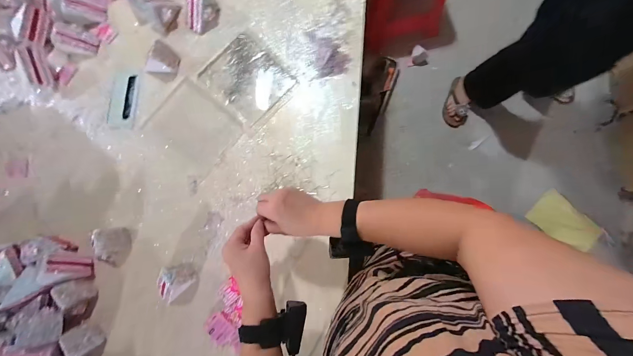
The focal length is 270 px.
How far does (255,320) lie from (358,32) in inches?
24.70

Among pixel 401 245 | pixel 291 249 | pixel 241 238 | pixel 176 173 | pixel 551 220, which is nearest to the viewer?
pixel 401 245

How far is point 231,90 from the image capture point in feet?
2.10

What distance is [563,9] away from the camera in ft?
3.31

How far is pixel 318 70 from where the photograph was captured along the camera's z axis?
638mm

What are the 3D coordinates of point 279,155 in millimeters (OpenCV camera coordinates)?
(-87, -52, 621)

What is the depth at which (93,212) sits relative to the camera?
651 millimetres

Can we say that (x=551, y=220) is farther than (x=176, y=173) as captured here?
Yes

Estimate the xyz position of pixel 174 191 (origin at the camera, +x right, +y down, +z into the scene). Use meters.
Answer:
(-0.342, 0.032, 0.644)

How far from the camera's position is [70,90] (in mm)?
695

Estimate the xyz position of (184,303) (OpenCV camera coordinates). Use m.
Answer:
(-0.294, 0.279, 0.594)

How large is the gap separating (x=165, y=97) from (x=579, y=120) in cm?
172.8

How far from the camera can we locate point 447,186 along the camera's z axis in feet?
4.28

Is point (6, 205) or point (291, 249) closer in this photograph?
point (291, 249)

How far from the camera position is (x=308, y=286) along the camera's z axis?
58.0cm

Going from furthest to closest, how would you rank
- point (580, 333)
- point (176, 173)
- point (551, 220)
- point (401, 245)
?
point (551, 220) → point (176, 173) → point (401, 245) → point (580, 333)

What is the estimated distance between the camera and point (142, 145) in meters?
0.66

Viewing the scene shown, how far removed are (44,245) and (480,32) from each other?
1.68 m

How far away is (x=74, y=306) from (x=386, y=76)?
1.33 m

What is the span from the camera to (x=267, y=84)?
64.4cm

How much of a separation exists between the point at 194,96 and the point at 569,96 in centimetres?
153.3

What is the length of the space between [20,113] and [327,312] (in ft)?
2.98

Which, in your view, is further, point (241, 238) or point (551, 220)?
point (551, 220)
